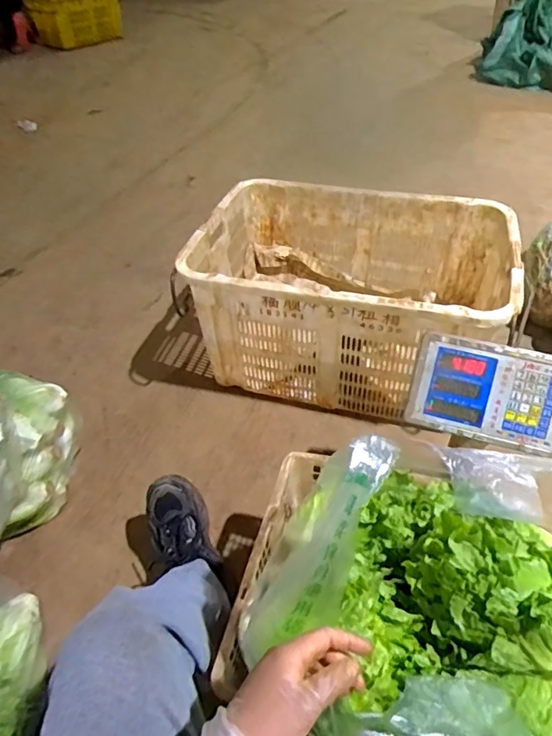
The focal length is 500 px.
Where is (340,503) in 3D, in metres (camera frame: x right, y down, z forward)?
(0.056, 0.118, 0.440)

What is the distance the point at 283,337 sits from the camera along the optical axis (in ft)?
3.568

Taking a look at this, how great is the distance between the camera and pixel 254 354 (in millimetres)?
1148

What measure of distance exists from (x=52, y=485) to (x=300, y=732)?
723 mm

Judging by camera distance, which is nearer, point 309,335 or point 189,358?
point 309,335

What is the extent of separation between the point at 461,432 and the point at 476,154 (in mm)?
1932

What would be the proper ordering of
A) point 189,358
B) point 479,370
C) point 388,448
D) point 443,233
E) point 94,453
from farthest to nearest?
1. point 189,358
2. point 443,233
3. point 94,453
4. point 479,370
5. point 388,448

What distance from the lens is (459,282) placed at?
4.264 feet

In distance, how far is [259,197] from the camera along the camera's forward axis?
134.1cm

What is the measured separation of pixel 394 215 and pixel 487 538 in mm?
891

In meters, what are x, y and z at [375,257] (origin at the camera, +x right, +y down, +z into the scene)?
(0.267, -0.296, 1.339)

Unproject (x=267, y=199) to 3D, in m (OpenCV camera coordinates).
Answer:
(-0.023, -0.462, 1.374)

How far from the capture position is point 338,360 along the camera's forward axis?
1078mm

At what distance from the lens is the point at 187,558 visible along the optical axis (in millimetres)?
810

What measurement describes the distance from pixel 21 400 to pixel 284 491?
513 millimetres

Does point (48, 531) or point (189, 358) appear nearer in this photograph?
point (48, 531)

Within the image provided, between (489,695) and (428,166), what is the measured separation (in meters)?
2.181

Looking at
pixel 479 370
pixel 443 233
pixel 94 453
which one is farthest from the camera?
pixel 443 233

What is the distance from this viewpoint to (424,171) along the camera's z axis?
220.5 cm

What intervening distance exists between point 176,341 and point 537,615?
1.077m

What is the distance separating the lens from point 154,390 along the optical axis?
128.0 centimetres

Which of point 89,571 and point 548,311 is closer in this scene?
point 89,571

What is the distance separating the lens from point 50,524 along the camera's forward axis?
1.019 metres
